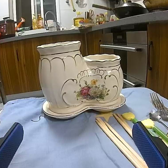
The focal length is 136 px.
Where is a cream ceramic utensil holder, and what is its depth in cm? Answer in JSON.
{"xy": [81, 83], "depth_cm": 24.3}
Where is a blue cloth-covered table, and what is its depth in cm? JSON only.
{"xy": [60, 151], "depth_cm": 18.4}
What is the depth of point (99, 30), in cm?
115.5
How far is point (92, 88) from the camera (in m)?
0.25
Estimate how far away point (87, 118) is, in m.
0.27
